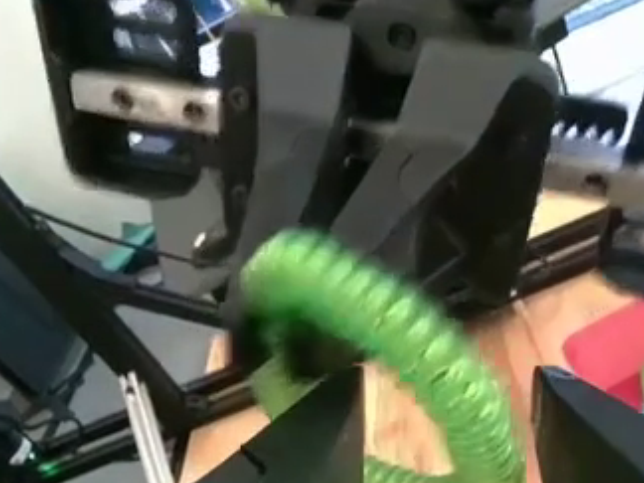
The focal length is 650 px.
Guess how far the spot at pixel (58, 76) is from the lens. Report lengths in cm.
17.5
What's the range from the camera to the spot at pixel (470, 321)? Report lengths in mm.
698
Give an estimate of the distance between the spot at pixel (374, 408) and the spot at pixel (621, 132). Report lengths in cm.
55.0
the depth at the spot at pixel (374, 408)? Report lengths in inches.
26.0
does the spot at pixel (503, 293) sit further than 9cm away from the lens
yes
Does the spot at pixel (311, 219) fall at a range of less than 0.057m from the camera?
no
